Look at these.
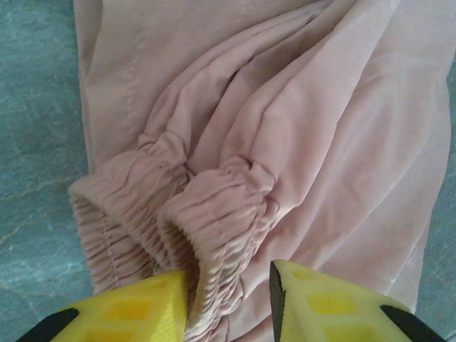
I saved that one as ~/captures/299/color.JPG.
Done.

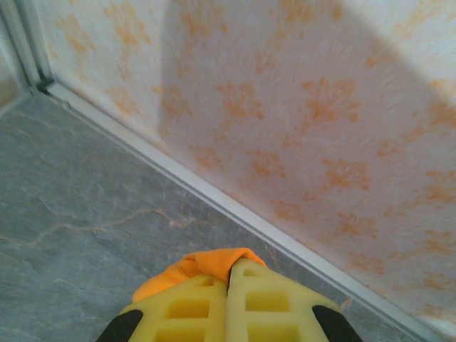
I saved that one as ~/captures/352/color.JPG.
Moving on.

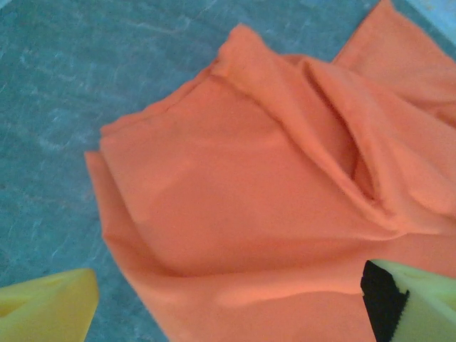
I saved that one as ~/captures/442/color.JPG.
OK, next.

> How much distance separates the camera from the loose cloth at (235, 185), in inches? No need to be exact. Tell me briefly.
10 inches from the camera.
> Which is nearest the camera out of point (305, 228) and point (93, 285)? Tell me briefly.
That's point (93, 285).
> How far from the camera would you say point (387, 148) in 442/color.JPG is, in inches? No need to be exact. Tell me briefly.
11 inches, roughly.
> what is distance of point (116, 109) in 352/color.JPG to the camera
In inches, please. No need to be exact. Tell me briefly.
It's roughly 16 inches from the lens.
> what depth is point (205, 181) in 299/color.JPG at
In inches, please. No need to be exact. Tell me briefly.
It's 4 inches away.
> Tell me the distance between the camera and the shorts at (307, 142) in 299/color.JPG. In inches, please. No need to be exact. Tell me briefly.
The shorts at (307, 142) in 299/color.JPG sits about 5 inches away.
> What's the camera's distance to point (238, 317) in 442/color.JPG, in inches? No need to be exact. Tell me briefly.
The depth is 9 inches.
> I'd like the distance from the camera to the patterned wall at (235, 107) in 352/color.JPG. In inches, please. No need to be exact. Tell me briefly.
I'd say 12 inches.
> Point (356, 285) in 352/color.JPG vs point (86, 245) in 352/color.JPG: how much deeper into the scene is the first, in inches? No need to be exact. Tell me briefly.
It's 4 inches deeper.
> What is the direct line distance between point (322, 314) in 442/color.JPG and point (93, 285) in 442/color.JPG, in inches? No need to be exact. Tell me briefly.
Around 9 inches.
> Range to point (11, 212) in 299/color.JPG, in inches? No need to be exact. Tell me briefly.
I'd say 5 inches.
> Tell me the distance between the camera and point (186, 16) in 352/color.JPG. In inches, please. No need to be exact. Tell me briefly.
10 inches.
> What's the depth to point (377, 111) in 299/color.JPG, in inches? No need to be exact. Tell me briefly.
About 7 inches.
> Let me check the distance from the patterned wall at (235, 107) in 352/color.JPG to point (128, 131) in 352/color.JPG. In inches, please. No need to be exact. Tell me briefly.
It's about 8 inches.
